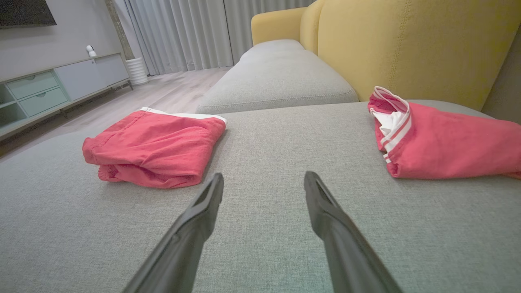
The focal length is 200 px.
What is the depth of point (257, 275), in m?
0.158
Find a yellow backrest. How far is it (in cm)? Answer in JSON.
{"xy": [422, 48], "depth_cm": 47.0}
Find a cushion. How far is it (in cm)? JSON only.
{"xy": [279, 77], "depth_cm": 72.8}
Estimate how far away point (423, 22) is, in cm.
44.0
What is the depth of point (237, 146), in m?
0.300
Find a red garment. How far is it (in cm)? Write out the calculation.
Pixel: (151, 151)
Opposite edges: (84, 140), (210, 154)
Size in the image = √((210 - 84)² + (154 - 140)²) = 127 px
Real size ≈ 16.4 cm
Depth = focal length · real size / size in the image = 200 · 16.4 / 127 = 25.8 cm
